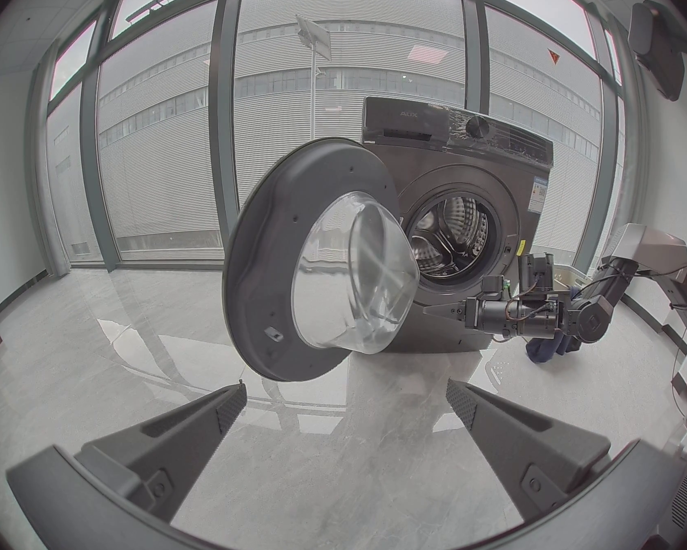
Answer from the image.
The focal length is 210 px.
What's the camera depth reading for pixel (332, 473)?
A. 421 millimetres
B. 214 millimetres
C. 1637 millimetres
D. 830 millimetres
A.
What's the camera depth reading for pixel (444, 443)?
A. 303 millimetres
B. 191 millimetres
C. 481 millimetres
C.
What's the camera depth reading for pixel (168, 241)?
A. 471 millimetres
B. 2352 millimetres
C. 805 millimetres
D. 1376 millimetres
D.
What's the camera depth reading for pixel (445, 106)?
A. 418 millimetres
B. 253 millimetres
A.
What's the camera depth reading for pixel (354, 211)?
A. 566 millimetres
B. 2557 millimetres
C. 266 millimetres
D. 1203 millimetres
C.
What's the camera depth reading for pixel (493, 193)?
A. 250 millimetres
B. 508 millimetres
B.
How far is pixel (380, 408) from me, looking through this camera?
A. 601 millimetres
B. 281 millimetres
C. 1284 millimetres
A.
